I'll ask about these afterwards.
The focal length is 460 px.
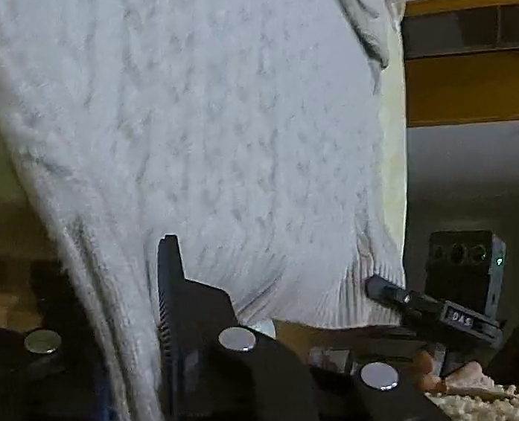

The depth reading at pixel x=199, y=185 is 175 mm.
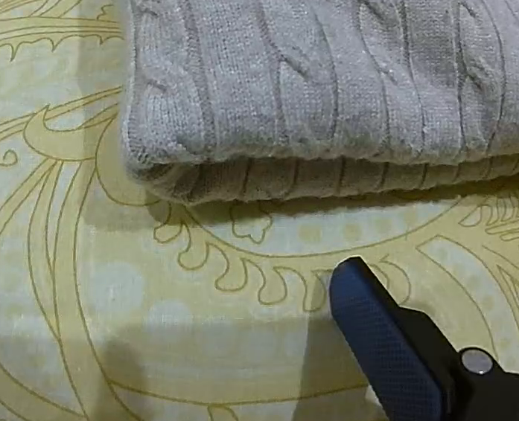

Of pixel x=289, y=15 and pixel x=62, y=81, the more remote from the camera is pixel x=62, y=81.
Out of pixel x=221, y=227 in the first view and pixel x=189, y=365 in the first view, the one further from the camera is pixel x=221, y=227 in the first view.
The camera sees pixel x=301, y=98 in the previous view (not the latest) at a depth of 280 mm.
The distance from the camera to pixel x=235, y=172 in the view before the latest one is 200 mm.
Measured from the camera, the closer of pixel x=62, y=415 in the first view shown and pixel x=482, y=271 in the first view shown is pixel x=62, y=415 in the first view shown.
